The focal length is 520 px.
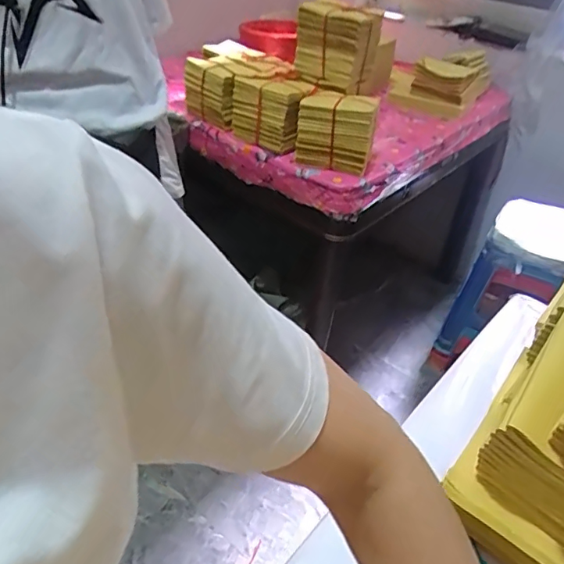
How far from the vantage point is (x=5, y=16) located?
0.823m

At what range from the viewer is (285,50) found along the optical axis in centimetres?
168.2

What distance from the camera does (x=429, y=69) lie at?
158.0 centimetres

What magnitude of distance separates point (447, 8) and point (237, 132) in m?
1.083

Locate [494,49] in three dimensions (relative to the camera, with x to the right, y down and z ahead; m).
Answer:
(0.716, -0.781, 1.750)

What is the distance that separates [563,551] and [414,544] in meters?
0.206

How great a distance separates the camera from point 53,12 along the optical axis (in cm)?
83.4

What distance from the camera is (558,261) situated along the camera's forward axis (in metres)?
1.495

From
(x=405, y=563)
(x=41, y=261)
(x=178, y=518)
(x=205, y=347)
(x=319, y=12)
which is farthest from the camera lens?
(x=178, y=518)

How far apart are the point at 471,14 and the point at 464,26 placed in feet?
0.196

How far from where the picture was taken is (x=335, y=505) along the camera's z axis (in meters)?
0.291

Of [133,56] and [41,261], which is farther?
[133,56]

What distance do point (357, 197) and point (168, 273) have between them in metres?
1.063

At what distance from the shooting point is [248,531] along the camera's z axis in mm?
1365

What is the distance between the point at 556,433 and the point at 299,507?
3.853 ft

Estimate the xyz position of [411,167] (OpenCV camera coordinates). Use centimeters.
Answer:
(34.1, -30.2, 137.4)

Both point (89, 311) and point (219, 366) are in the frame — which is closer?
point (89, 311)

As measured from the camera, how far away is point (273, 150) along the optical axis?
4.151 feet

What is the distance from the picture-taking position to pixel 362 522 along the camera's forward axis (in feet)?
0.919

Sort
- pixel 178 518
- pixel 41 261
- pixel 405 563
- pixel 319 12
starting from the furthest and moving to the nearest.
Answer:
pixel 178 518 → pixel 319 12 → pixel 405 563 → pixel 41 261

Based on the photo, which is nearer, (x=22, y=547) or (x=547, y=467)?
(x=22, y=547)

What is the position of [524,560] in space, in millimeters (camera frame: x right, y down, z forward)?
(192, 220, 412)

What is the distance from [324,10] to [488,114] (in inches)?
32.14
